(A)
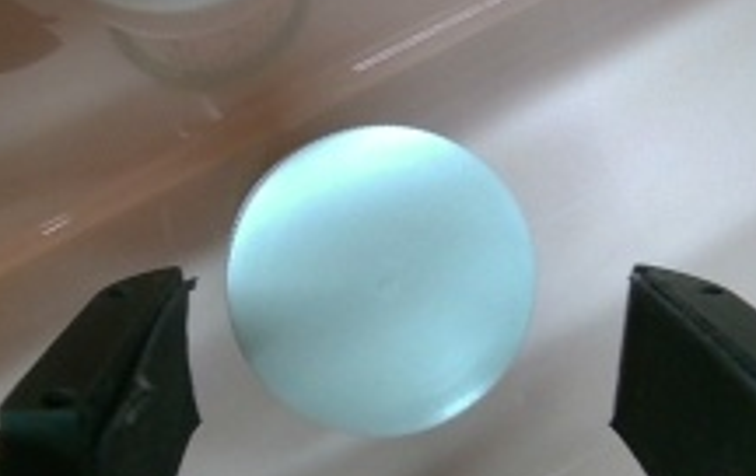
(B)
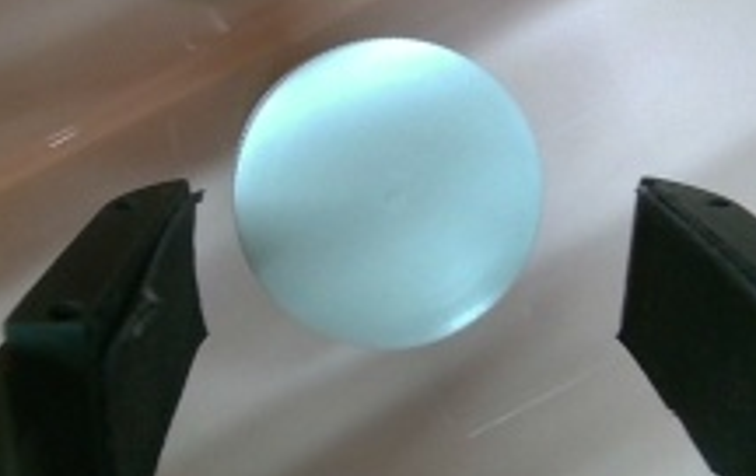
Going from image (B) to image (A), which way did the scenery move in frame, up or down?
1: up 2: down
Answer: 2
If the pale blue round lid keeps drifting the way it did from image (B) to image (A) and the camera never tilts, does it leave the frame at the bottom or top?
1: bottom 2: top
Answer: 1
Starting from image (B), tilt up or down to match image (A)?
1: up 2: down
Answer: 1
